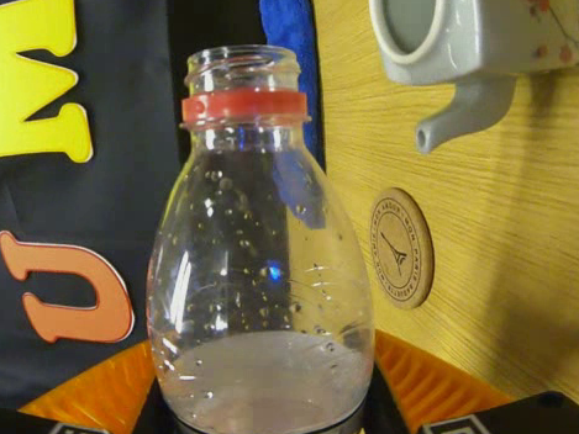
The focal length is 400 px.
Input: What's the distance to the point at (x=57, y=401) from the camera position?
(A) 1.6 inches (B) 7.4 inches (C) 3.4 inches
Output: (C) 3.4 inches
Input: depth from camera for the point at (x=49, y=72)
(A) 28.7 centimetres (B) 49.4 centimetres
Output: (B) 49.4 centimetres
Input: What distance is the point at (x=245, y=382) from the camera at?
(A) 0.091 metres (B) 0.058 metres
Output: (A) 0.091 metres
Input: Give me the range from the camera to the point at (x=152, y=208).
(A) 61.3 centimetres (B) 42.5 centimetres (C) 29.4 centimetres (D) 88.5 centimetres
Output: (A) 61.3 centimetres
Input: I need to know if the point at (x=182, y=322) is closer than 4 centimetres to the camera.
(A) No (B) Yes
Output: (A) No
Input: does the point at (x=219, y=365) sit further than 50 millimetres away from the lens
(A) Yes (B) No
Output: (A) Yes
